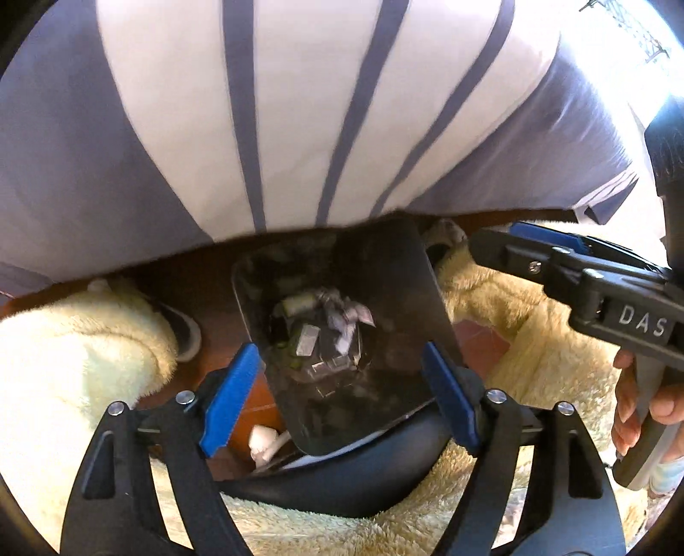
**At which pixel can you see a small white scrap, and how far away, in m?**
column 263, row 441, 0.350 meters

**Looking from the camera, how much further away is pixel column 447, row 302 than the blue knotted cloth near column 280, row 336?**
not in this picture

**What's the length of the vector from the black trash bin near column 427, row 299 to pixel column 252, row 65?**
0.272 meters

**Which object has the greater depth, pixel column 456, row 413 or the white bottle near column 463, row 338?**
no white bottle in this image

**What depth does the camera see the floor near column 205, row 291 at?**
0.408 meters

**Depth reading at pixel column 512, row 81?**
0.090 meters

